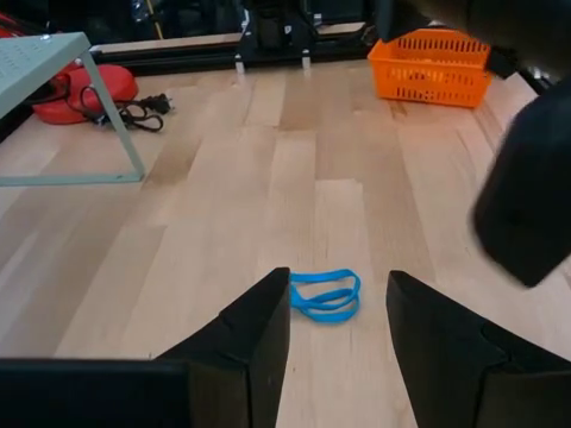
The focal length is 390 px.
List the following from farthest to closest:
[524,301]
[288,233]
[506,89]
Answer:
[506,89], [288,233], [524,301]

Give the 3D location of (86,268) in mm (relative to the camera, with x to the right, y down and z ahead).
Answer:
(-176, 48, 345)

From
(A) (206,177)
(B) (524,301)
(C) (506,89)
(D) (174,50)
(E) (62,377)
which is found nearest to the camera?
(E) (62,377)

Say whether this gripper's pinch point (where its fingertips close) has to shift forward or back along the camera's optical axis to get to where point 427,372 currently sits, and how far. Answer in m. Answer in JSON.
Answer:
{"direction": "back", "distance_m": 0.032}

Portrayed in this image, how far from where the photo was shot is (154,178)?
43.5 centimetres

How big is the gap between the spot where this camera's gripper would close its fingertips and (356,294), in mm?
189

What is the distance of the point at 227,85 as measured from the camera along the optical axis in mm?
598

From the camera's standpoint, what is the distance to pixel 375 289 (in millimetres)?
295

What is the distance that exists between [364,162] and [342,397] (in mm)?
253

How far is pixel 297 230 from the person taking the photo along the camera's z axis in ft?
1.155

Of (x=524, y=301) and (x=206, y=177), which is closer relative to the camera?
(x=524, y=301)

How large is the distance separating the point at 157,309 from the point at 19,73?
0.201 metres

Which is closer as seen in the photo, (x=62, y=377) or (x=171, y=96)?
(x=62, y=377)

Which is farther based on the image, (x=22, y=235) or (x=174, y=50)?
(x=174, y=50)

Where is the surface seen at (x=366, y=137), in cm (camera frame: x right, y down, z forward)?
(9.7, -9.1, 45.3)

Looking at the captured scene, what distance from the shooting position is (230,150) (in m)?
0.460

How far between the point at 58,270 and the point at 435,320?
14.07 inches

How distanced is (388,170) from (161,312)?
0.259 metres

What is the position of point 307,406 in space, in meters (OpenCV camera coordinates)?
(0.014, 0.120, 0.237)

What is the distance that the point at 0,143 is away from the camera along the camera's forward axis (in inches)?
20.89

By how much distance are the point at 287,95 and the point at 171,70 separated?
229 mm

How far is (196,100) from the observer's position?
0.570 metres

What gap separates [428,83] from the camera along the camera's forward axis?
0.470 meters

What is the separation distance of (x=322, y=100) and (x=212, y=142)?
0.165 meters

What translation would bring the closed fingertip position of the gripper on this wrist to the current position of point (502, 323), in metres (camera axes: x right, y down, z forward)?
(0.138, 0.057, 0.153)

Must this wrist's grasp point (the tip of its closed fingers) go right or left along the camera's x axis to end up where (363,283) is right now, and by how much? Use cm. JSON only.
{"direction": "right", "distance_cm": 4.7}

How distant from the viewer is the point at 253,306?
8.0cm
